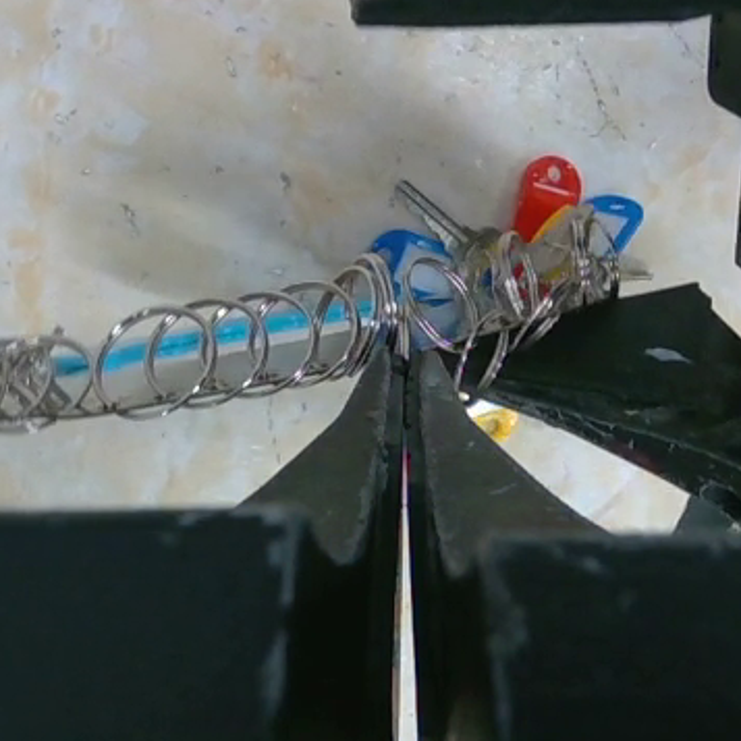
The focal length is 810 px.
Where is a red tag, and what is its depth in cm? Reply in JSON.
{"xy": [549, 185], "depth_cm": 28.5}
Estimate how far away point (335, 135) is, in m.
0.282
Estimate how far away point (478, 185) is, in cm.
29.0
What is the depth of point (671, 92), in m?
0.298
